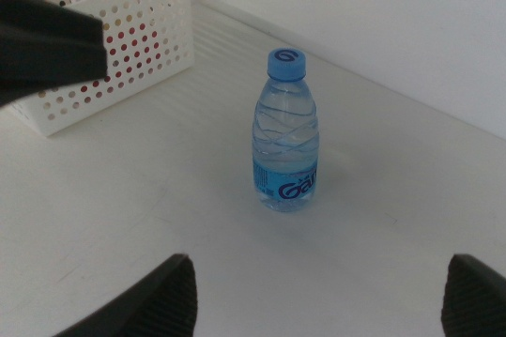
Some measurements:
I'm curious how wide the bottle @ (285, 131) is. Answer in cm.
6.0 cm
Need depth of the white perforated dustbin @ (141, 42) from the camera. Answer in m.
0.538 m
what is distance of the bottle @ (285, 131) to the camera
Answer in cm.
37.0 cm
